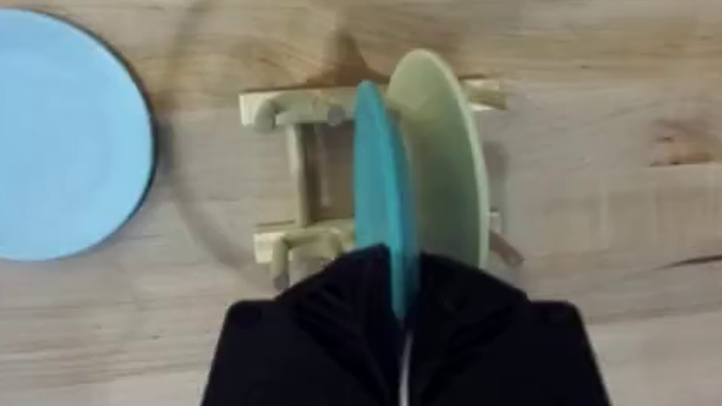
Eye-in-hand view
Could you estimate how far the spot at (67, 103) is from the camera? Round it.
30 cm
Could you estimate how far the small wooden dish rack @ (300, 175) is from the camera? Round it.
31 cm
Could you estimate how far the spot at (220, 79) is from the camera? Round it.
31 cm
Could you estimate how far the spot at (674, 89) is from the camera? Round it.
33 cm
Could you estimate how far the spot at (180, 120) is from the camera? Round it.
31 cm
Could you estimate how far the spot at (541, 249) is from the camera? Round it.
34 cm
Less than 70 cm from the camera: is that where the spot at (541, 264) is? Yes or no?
yes
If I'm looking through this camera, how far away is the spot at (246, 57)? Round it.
31 cm
